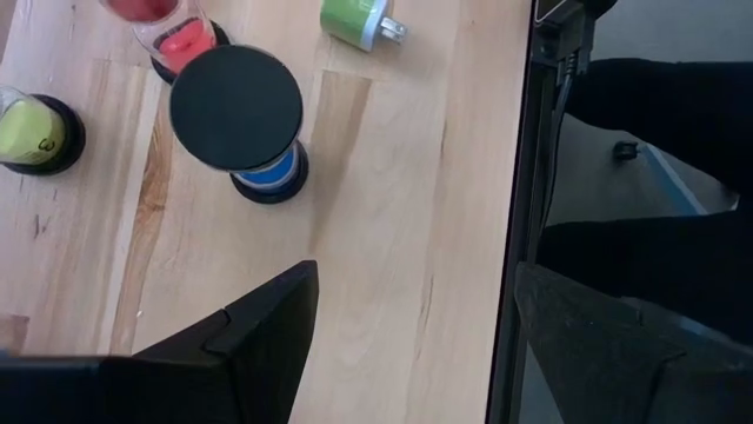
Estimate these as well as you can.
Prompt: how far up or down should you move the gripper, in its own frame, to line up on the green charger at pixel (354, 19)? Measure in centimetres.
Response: You'd move 8.7 centimetres up.

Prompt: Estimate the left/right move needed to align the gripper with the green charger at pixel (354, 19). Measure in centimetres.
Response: Approximately 2.5 centimetres to the left.

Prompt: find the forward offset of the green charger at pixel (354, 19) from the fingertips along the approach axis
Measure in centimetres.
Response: 14.9 centimetres or so.

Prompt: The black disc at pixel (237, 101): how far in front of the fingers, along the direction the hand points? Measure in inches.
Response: Roughly 1.8 inches ahead of the tips.

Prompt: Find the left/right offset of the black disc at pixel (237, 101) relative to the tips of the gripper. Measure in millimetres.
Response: About 61 millimetres to the left.

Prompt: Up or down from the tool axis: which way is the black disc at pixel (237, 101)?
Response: It's up in the gripper's frame.

